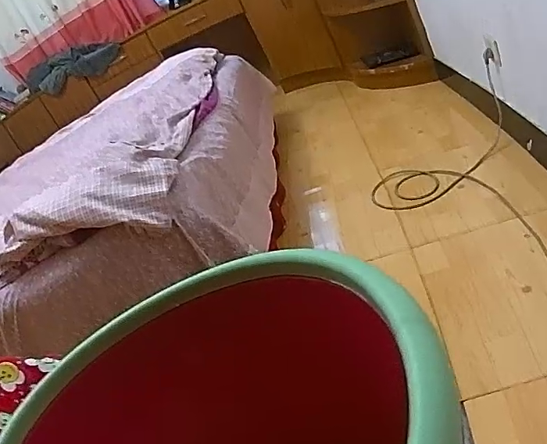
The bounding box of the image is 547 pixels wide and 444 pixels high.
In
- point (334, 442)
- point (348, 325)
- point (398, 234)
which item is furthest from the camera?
point (398, 234)

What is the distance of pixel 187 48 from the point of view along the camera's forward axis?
299.1 centimetres

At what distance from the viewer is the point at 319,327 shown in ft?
0.815

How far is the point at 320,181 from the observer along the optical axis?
1738 mm

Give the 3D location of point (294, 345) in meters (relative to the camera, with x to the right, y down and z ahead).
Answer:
(0.013, 0.070, 0.267)

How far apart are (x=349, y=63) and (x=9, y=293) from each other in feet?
7.324

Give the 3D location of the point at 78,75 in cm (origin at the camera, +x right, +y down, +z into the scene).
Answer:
(-127.4, -106.0, 299.1)

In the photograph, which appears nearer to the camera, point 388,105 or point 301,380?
point 301,380

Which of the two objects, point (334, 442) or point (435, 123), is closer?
point (334, 442)

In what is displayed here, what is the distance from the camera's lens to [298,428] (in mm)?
303

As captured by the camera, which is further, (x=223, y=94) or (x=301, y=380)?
(x=223, y=94)

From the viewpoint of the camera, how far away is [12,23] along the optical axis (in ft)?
10.068

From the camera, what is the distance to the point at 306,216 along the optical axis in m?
1.557

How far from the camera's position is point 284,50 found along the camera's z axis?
2852 mm

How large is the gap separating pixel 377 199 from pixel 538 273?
0.617 m

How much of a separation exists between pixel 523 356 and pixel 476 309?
0.167 m

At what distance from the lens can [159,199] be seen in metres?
0.794

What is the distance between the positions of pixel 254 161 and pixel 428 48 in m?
1.319

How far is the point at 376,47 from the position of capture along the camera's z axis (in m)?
2.494

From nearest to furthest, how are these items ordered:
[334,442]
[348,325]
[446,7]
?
[348,325] < [334,442] < [446,7]

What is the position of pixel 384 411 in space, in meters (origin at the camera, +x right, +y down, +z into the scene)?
(0.064, 0.104, 0.250)

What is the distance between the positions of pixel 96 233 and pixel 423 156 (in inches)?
46.09

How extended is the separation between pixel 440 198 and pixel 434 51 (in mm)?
1119
